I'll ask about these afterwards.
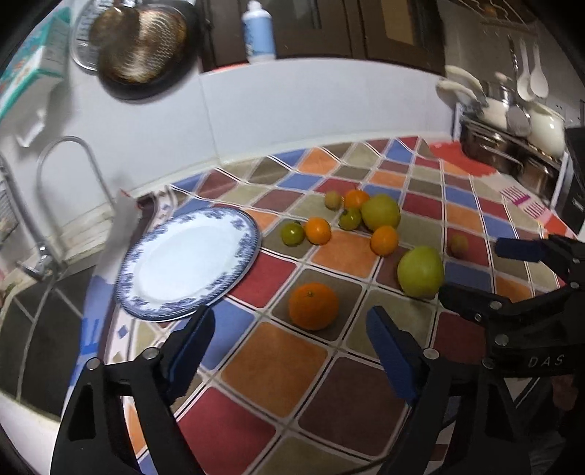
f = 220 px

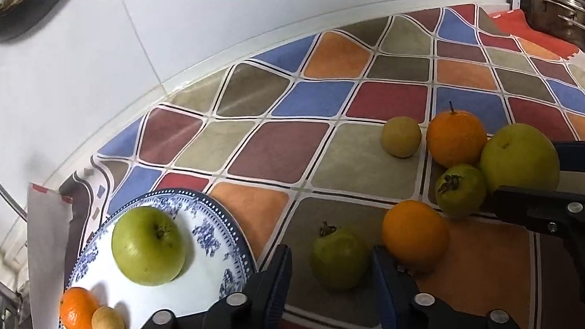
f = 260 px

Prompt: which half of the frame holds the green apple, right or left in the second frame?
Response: Left.

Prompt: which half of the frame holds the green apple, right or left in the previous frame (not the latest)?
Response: Right.

